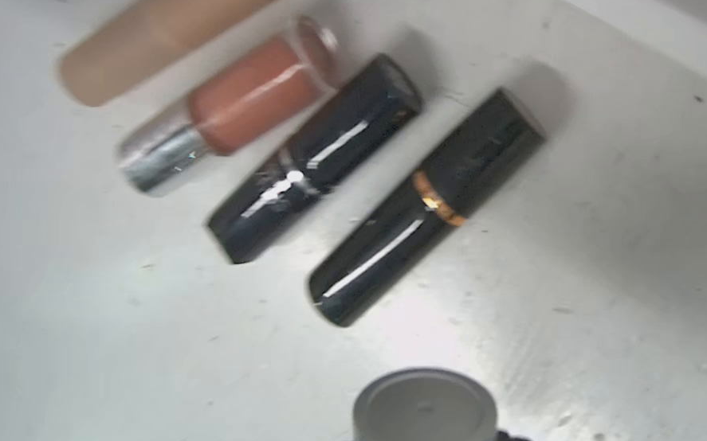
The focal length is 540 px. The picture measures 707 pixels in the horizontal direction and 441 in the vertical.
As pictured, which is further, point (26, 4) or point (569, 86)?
point (26, 4)

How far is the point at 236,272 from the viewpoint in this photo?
0.619 feet

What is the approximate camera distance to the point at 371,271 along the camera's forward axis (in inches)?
5.94

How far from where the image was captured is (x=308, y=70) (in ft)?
0.493

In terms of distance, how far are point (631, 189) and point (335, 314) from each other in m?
0.088

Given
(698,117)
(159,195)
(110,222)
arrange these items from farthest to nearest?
(110,222) → (159,195) → (698,117)

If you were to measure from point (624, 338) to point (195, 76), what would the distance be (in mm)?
150

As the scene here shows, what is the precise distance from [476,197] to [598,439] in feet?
0.239

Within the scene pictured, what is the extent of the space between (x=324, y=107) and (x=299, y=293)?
2.43 inches

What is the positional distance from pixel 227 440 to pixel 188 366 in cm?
2.8

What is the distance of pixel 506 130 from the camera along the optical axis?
0.129 metres

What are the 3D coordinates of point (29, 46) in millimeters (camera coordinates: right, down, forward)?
(-122, -63, 206)

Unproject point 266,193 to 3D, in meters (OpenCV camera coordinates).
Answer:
(-0.024, -0.008, 0.158)

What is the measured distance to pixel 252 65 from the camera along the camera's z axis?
0.150 metres

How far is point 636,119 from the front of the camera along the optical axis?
0.429 feet

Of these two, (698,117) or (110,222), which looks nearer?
(698,117)

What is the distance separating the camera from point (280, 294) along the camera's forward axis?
0.603ft

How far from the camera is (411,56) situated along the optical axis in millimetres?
150

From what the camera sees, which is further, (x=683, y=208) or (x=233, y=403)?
(x=233, y=403)

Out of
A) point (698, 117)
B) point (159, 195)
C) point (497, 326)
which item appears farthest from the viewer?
point (159, 195)

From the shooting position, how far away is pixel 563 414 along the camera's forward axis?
6.05 inches

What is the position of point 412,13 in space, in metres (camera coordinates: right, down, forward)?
(0.018, -0.056, 0.147)

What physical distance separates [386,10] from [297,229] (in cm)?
7.1
